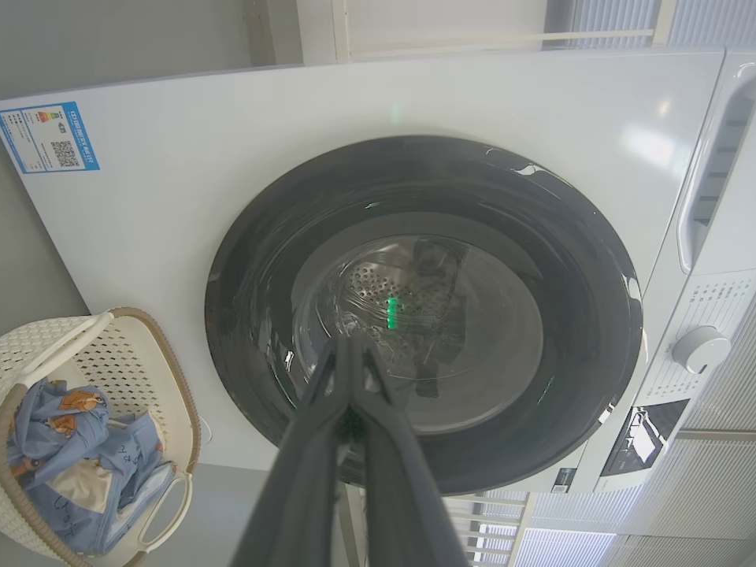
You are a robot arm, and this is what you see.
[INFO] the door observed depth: 43 cm
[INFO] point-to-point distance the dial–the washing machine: 57 cm
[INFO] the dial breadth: 5 cm
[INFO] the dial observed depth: 40 cm
